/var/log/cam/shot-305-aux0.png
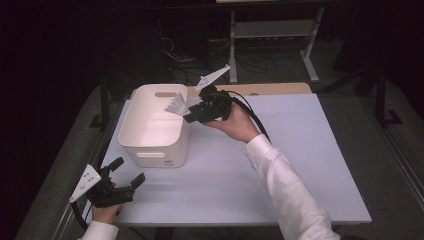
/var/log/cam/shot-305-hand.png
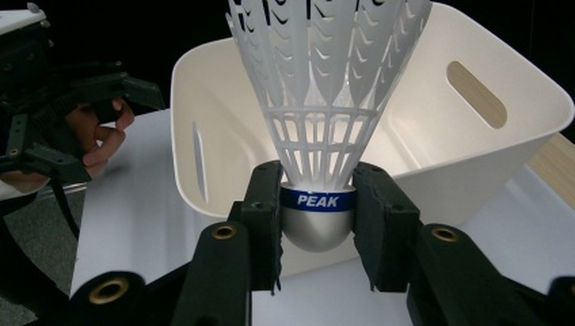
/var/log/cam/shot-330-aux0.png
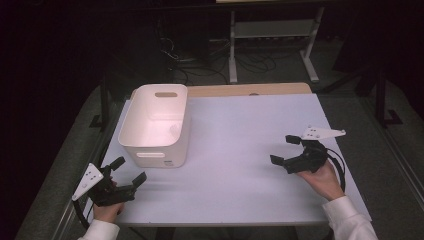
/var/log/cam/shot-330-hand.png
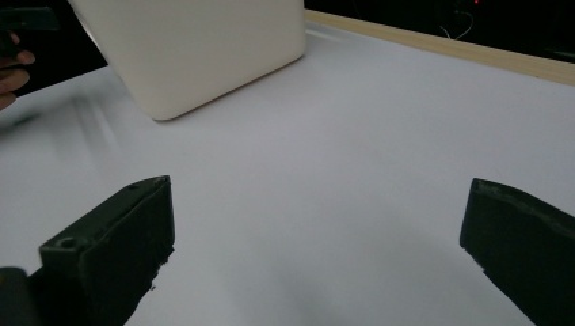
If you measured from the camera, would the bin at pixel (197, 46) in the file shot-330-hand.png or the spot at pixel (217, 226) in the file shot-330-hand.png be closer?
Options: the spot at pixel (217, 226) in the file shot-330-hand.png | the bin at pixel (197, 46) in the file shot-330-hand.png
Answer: the spot at pixel (217, 226) in the file shot-330-hand.png
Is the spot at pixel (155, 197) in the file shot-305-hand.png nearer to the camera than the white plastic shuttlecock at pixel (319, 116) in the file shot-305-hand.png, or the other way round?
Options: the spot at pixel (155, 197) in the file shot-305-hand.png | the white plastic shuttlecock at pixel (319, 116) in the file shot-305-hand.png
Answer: the white plastic shuttlecock at pixel (319, 116) in the file shot-305-hand.png
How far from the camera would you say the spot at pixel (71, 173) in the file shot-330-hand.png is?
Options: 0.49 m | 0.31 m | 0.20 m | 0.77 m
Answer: 0.31 m
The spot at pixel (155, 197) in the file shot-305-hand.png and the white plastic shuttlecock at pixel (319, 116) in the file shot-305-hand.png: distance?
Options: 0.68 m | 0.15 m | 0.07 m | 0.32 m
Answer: 0.32 m
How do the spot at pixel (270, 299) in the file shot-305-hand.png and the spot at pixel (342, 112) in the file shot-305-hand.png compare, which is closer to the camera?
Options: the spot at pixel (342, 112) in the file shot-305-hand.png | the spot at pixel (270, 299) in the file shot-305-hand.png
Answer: the spot at pixel (342, 112) in the file shot-305-hand.png
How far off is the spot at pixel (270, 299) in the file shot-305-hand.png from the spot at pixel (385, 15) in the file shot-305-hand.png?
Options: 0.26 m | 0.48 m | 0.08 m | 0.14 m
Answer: 0.26 m
